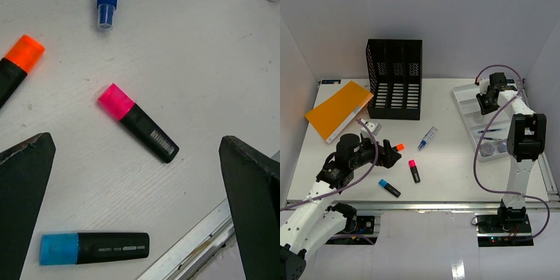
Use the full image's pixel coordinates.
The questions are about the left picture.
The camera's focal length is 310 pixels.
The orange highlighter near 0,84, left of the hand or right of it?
left
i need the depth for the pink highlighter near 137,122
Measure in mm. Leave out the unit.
325
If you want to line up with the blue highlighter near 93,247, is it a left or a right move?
left
